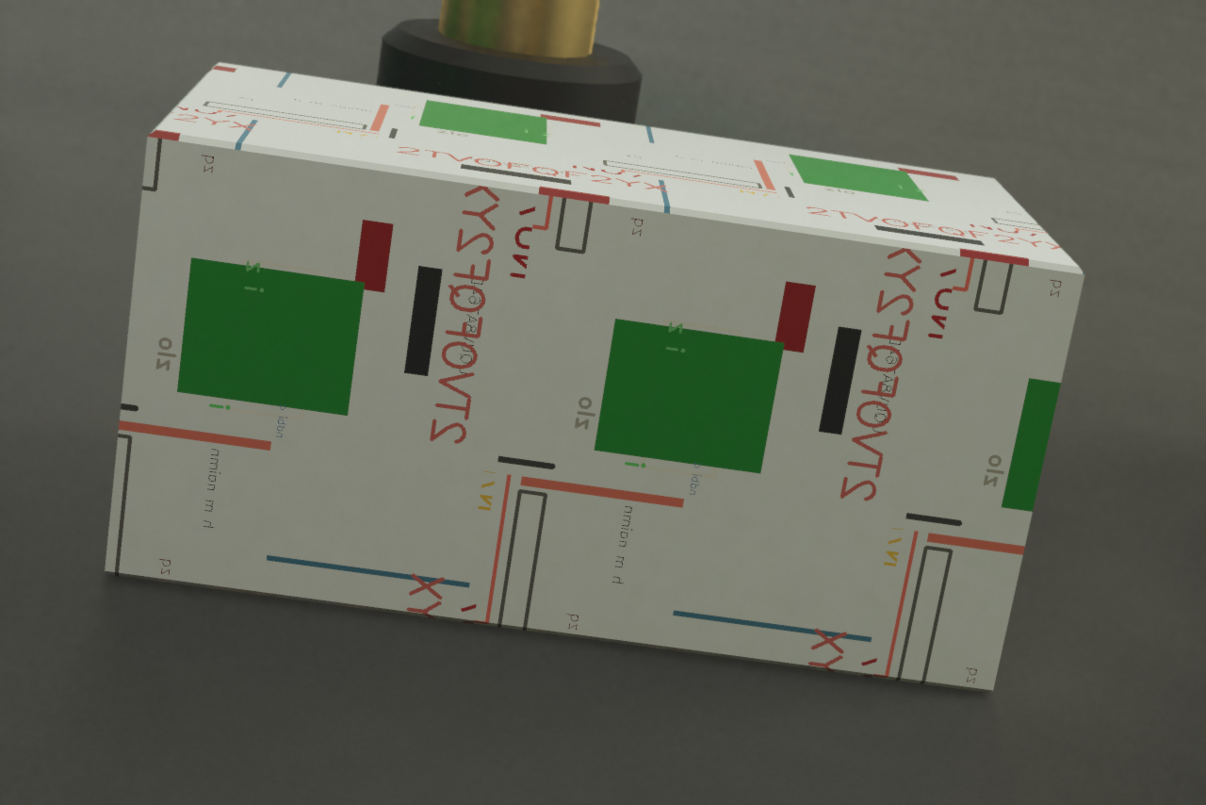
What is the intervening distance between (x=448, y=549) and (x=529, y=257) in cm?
4.3

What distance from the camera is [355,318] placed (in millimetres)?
310

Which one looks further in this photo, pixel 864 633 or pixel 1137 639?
pixel 1137 639

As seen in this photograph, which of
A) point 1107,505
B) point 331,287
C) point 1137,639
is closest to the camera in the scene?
point 331,287

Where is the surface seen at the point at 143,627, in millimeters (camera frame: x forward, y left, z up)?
(305, 61, -30)

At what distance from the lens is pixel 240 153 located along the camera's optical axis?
0.994 ft

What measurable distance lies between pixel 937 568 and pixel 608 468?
0.161 ft

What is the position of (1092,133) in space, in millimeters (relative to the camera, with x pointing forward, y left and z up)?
(900, -193, 106)

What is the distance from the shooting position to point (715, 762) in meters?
0.293

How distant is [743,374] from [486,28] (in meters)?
0.328

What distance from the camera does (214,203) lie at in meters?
0.305

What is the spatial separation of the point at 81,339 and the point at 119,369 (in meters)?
0.018

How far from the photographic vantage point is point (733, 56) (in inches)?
37.64

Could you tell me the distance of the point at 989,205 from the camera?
1.133 feet

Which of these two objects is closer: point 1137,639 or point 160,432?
point 160,432

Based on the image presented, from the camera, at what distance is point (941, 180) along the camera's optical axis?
0.360m

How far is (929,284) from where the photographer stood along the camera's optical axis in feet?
1.018

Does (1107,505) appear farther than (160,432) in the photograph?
Yes

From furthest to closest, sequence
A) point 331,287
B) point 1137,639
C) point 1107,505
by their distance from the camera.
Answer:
point 1107,505, point 1137,639, point 331,287

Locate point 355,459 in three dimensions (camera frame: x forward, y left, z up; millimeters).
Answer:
(316, 34, -8)

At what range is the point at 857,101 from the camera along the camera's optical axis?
88.5 centimetres

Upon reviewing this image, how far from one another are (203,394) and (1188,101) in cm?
81.8

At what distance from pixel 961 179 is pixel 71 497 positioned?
0.485 ft
